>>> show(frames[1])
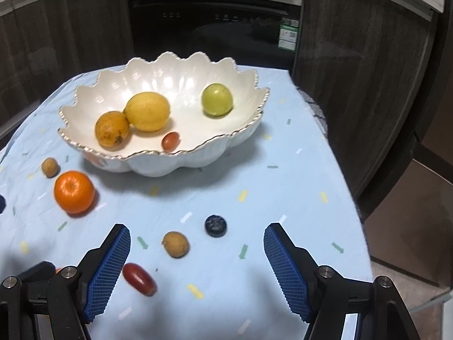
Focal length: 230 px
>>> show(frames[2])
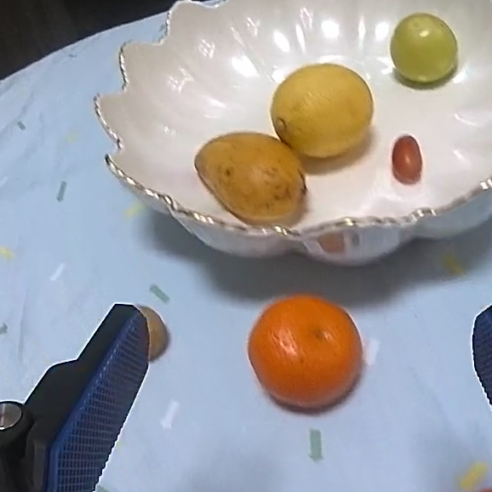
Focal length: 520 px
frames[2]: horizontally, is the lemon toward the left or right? right
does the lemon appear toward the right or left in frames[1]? left
